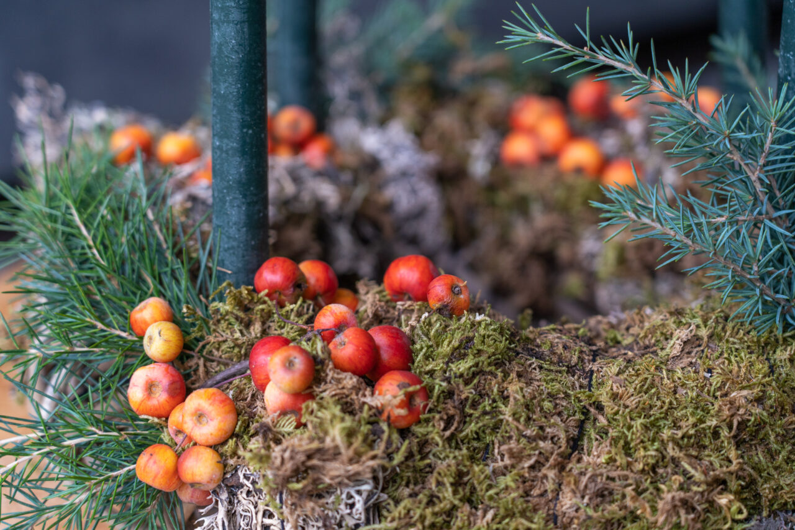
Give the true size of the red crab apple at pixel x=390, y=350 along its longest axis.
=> 0.017 m
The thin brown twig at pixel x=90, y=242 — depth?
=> 0.319 m
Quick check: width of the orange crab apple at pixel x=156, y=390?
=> 0.019 m
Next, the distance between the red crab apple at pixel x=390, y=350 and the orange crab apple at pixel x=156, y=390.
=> 0.077 m
